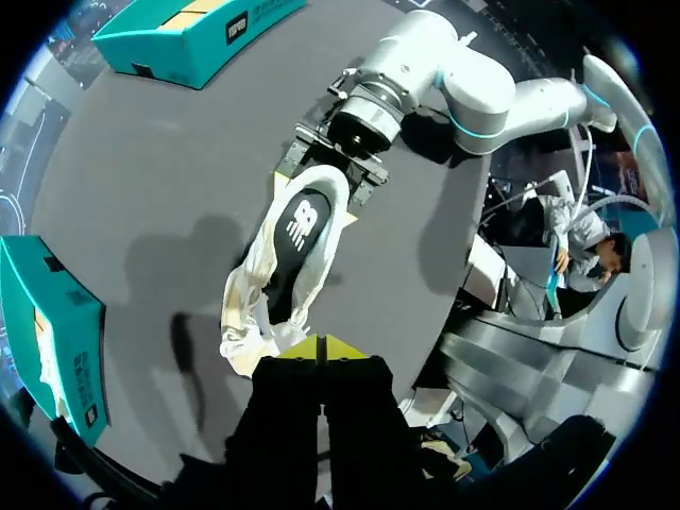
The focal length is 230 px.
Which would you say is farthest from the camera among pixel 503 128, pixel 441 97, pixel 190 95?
pixel 441 97

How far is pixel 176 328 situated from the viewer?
0.894 feet

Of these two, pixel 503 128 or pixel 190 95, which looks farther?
pixel 190 95

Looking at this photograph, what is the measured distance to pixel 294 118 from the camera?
30.7cm

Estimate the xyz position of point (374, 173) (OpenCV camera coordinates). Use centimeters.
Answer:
(5.2, -9.8, 25.9)

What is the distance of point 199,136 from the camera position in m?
0.266

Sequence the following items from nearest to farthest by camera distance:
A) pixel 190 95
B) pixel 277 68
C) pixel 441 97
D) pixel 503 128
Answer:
1. pixel 503 128
2. pixel 190 95
3. pixel 277 68
4. pixel 441 97

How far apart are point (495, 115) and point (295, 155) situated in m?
0.267

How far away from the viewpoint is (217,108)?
0.269 meters

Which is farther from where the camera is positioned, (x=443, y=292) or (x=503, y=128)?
(x=443, y=292)

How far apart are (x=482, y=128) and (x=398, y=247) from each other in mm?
239

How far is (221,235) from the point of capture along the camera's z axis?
0.951 ft

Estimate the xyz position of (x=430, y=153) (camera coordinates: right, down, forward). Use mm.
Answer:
(195, -199, 382)

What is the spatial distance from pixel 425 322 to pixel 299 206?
317 mm

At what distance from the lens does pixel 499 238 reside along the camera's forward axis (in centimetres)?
108.3

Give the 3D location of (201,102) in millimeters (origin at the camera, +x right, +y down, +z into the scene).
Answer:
(-214, -248, 259)

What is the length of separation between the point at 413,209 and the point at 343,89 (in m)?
0.254

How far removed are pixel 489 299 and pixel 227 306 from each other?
3.116 ft

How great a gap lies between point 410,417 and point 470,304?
543 millimetres

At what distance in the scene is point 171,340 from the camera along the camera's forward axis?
0.885 ft

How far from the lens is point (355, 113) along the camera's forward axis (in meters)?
0.183

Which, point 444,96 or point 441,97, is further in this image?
point 441,97

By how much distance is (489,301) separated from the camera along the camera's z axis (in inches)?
30.27
